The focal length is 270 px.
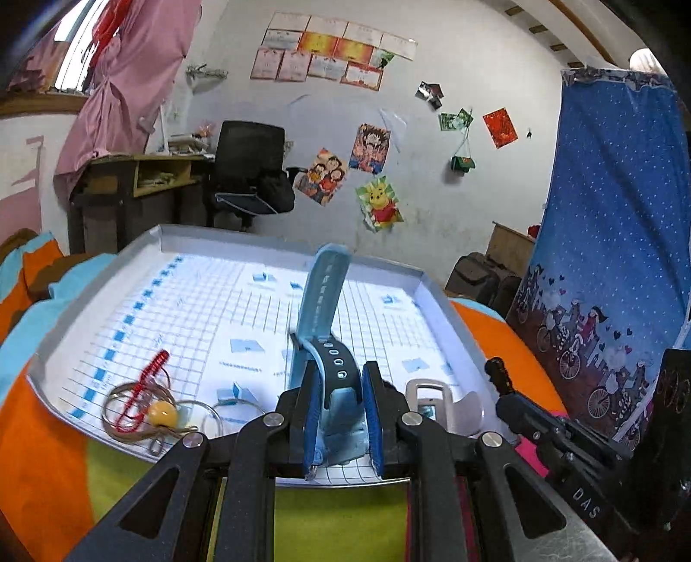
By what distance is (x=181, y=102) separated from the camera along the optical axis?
1182 millimetres

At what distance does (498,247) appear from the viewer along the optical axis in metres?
1.293

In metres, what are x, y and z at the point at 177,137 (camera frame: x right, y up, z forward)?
(-0.957, 0.953, 1.111)

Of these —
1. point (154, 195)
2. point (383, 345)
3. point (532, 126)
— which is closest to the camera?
point (383, 345)

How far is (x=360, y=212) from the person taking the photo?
75.09 inches

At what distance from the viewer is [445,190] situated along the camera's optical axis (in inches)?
74.11

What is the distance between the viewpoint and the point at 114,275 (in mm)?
183

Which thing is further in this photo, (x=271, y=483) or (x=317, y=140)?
(x=317, y=140)

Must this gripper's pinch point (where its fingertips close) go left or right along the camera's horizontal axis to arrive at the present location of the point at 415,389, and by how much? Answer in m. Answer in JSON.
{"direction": "right", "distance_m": 0.050}

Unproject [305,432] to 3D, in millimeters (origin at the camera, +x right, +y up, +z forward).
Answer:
(-10, -38, 71)

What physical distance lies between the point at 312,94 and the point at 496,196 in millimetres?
1727

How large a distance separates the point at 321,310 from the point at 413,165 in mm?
2018

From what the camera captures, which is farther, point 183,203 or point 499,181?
point 499,181

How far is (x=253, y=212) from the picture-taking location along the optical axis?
4.084ft

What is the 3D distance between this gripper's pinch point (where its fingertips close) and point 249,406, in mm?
69

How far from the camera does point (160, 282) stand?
0.718 ft

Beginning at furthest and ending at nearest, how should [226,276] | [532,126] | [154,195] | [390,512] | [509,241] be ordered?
[532,126] → [509,241] → [154,195] → [226,276] → [390,512]

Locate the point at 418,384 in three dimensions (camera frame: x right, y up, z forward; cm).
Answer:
(5.3, -5.7, 17.1)

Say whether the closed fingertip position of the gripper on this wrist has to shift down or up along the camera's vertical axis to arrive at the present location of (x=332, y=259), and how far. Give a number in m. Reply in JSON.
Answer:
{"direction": "up", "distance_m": 0.053}

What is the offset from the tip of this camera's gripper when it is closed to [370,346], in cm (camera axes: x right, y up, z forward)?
(2.6, -0.5, 10.0)

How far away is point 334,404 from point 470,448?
5.4 cm

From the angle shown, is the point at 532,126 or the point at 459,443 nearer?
the point at 459,443

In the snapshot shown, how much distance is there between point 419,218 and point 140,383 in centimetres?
211.1

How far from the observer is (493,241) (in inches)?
52.59

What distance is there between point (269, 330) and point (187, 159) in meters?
1.249

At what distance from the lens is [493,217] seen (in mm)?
2024

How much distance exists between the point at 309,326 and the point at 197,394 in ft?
0.301
